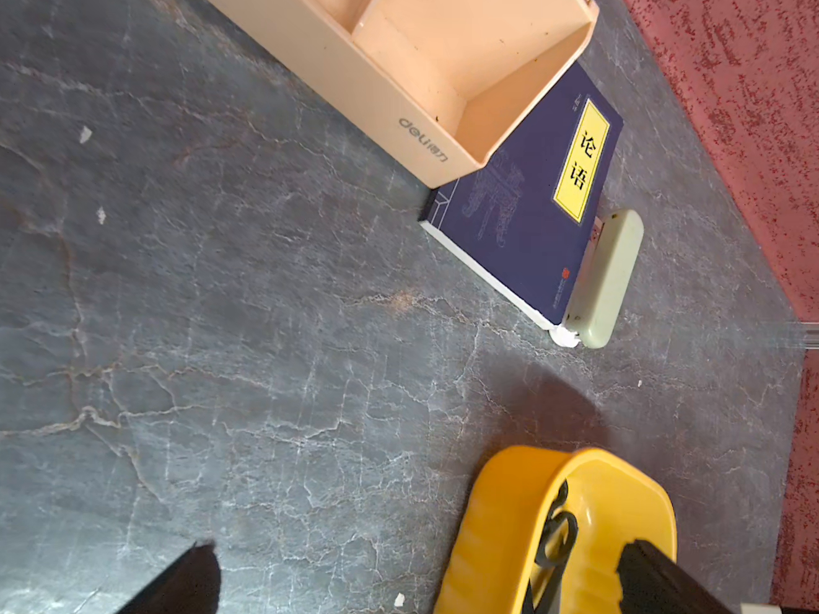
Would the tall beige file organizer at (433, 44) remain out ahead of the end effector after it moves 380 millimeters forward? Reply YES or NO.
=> NO
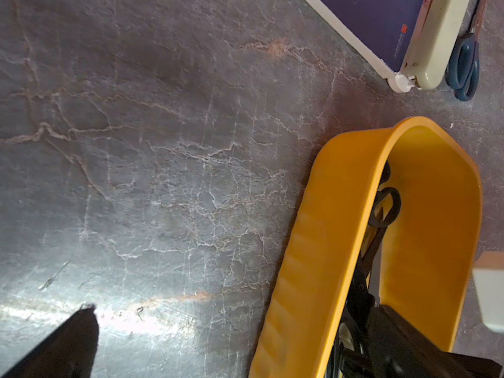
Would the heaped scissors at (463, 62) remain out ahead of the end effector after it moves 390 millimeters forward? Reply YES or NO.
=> NO
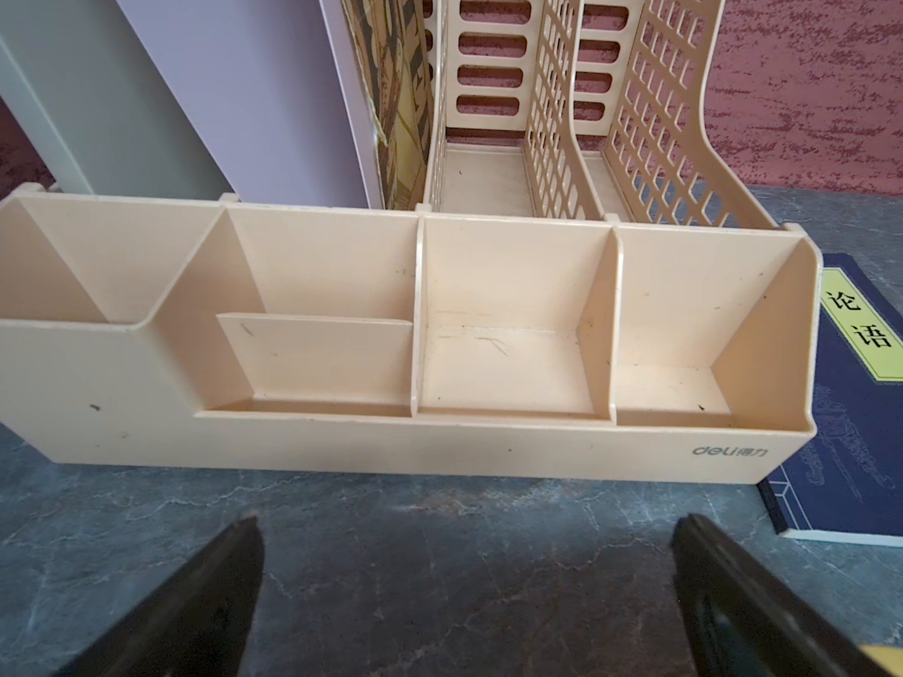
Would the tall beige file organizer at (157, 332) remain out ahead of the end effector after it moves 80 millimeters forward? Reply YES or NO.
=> NO
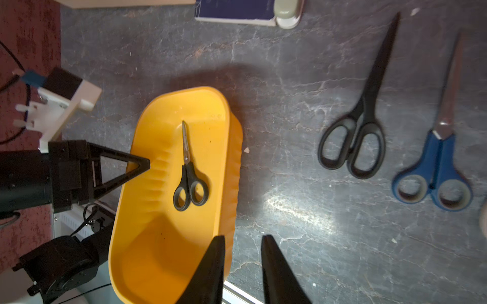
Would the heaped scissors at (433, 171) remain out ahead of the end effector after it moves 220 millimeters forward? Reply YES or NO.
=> NO
